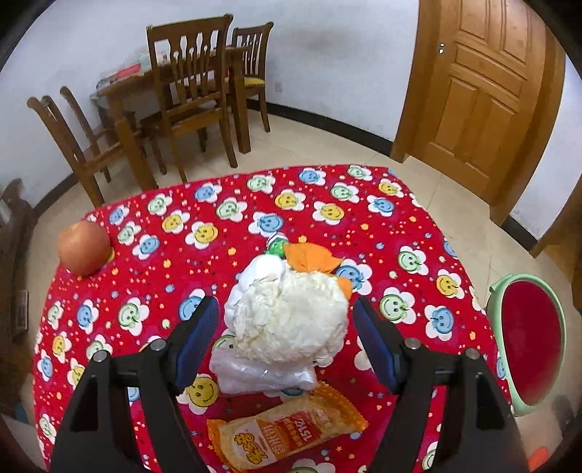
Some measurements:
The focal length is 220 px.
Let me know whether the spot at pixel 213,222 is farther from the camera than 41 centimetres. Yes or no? No
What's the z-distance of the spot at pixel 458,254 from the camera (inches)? 35.7 inches
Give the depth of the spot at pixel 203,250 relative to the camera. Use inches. 8.7 inches
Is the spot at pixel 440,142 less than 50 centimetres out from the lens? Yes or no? No
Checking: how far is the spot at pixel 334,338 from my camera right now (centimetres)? 10.7 centimetres
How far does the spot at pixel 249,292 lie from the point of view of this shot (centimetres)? 11.2 centimetres
